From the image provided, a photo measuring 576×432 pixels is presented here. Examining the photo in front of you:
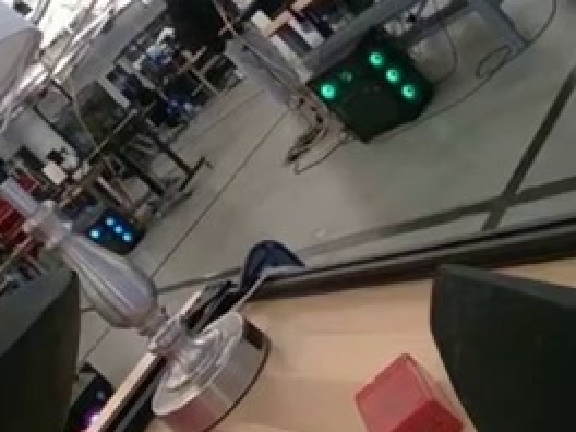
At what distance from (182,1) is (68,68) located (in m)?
1.59

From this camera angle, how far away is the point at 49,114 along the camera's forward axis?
4751mm

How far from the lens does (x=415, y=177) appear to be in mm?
3100

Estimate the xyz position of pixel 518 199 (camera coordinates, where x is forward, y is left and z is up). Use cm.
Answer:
(237.7, -72.8, 5.6)

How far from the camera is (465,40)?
387.5 cm

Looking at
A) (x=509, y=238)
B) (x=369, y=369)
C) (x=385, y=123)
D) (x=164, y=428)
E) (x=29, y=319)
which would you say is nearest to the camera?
(x=29, y=319)

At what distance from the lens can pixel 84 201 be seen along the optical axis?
491.8cm

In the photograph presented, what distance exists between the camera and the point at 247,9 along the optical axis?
10.936 ft

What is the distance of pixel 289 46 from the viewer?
12.054 feet

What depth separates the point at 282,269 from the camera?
761mm

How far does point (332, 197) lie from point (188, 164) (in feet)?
6.12

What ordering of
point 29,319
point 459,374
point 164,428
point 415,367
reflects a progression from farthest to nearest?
point 164,428, point 415,367, point 459,374, point 29,319

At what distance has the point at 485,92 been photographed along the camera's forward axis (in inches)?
126.11

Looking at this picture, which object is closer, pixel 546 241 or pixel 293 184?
pixel 546 241

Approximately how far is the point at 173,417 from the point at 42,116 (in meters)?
4.47

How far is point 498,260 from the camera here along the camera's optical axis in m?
0.50

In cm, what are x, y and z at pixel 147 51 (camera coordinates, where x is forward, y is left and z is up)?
(494.8, 101.2, 118.0)

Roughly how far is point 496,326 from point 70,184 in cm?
500.4

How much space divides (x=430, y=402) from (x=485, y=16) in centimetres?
315.8

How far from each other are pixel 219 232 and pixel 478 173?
229.1 centimetres

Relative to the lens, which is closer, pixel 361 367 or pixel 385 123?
pixel 361 367

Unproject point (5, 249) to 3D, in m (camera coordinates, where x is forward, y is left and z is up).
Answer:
(4.393, 1.820, -0.220)
